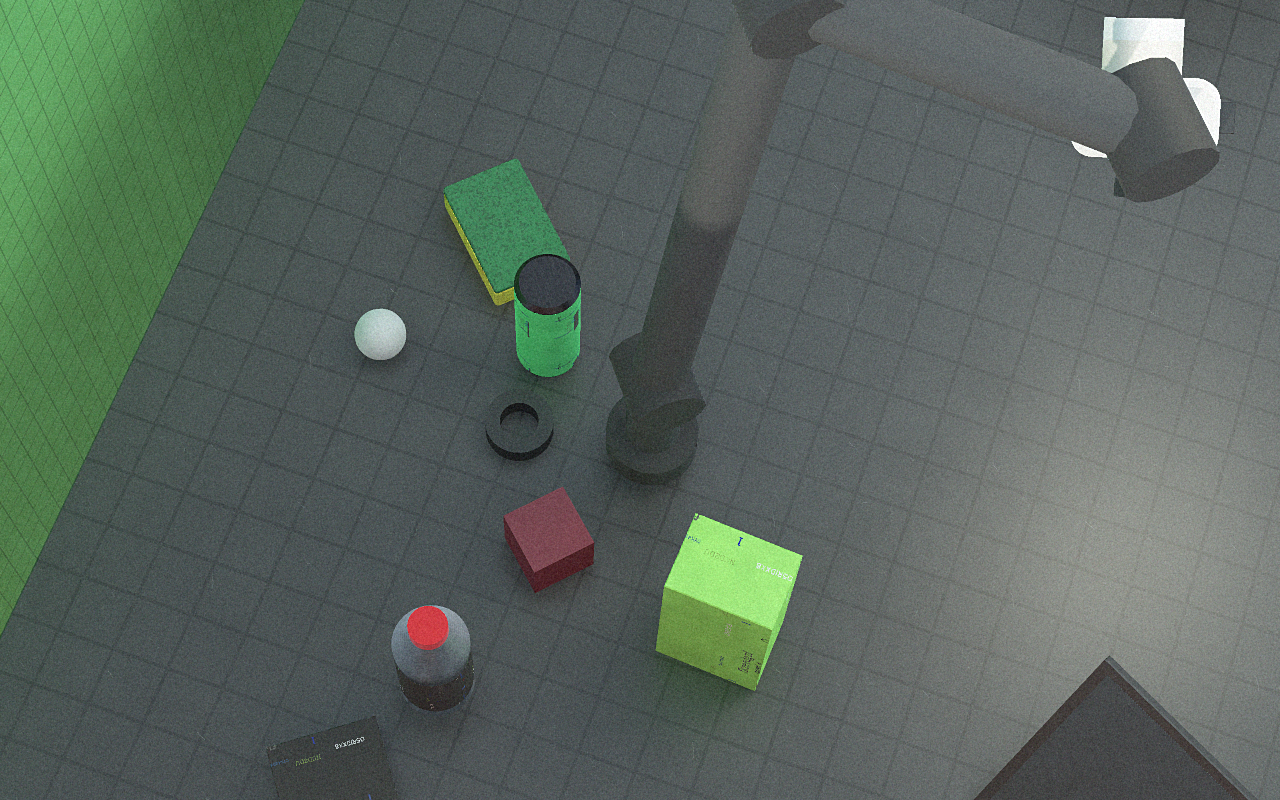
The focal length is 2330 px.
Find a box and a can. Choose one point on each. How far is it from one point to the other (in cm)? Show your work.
Box: at (725, 601), depth: about 170.3 cm
Can: at (547, 314), depth: about 182.9 cm
Offset across the image: about 25.3 cm
Depth offset = 182.9 - 170.3 = 12.6 cm
Distance = sqrt(offset across the image^2 + depth offset^2) = sqrt(25.3^2 + 12.6^2) = 28.3 cm
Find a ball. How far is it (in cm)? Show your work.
Pixel: (380, 334)
Edges: (355, 334), (405, 334)
Size in the image = 405 - 355 = 50 px
Real size: about 4.1 cm
Depth = focal length * real size / size in the image = 2330 * 4.1 / 50 = 191.1 cm
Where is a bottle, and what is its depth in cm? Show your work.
Pixel: (433, 660)
Edges: (396, 666), (471, 654)
Size in the image = sqrt((471 - 396)^2 + (666 - 654)^2) = 76 px
Real size: about 5.7 cm
Depth = focal length * real size / size in the image = 2330 * 5.7 / 76 = 174.8 cm
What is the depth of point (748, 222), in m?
2.011
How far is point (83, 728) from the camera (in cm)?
182.3
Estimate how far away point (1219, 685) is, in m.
1.866
